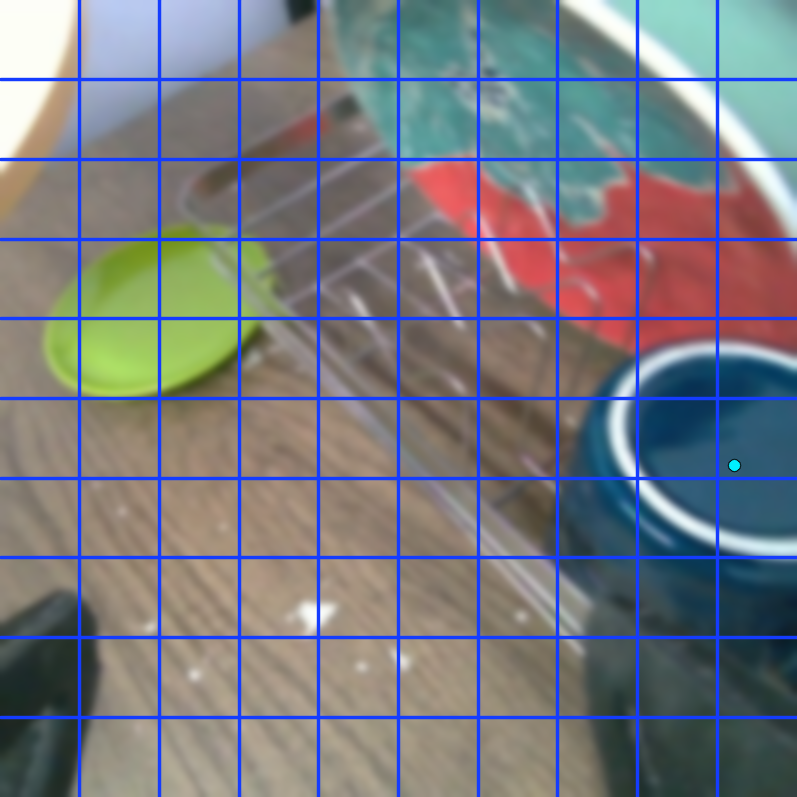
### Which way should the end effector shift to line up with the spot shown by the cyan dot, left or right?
Right

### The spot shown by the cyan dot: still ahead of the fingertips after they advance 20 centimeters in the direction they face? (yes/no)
No

